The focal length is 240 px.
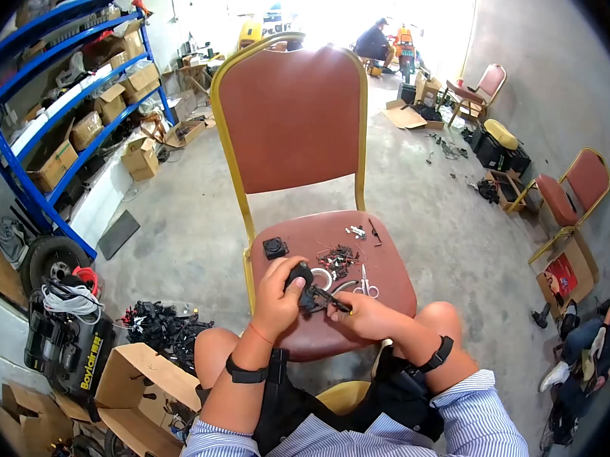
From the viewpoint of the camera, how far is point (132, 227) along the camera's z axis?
1222 millimetres

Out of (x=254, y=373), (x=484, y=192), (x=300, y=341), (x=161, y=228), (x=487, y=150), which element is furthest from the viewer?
(x=487, y=150)

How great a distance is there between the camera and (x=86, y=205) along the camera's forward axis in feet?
3.435

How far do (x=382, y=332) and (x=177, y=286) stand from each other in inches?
39.58

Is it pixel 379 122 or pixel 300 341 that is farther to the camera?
pixel 379 122

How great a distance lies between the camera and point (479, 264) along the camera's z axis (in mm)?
1050

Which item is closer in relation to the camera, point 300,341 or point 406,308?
point 300,341

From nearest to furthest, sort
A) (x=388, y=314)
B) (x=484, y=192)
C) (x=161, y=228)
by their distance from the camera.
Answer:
(x=388, y=314) < (x=161, y=228) < (x=484, y=192)

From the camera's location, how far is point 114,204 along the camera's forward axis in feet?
4.192

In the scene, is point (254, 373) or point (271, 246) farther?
point (271, 246)

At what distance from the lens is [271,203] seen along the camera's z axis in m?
1.263

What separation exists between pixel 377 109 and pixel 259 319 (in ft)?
7.315

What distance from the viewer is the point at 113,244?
1.151 meters

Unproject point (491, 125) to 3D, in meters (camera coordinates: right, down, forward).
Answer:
(1.558, -0.857, 1.333)

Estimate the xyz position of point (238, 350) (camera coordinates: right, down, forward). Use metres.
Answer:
(-0.106, 0.198, 0.334)

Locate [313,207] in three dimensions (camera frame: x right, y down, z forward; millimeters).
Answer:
(46, -111, 1245)

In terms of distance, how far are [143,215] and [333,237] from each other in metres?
1.291

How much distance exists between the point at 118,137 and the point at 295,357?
6.594ft

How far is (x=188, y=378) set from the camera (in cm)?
57.3

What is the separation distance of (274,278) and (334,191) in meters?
1.086

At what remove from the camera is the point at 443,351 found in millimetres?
305

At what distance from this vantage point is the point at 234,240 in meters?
1.162

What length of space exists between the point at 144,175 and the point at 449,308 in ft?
6.332
